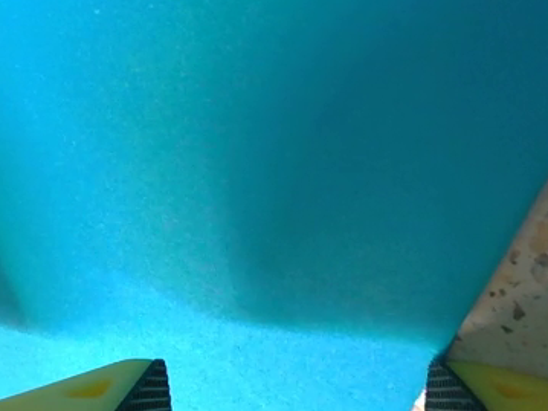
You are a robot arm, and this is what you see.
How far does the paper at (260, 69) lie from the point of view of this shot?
In this image, the depth of the paper at (260, 69) is roughly 82 millimetres.

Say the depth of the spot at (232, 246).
The spot at (232, 246) is at a depth of 101 millimetres.

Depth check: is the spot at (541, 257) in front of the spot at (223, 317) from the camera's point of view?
yes

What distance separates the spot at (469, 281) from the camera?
The camera is separated from the spot at (469, 281) by 81 millimetres.

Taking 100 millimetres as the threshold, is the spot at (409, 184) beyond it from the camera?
no

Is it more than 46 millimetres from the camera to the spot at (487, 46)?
yes

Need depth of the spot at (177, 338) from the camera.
From the lens, the spot at (177, 338) is about 121 millimetres away.

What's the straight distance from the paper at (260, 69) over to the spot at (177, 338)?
Between the paper at (260, 69) and the spot at (177, 338), the distance is 62 millimetres.

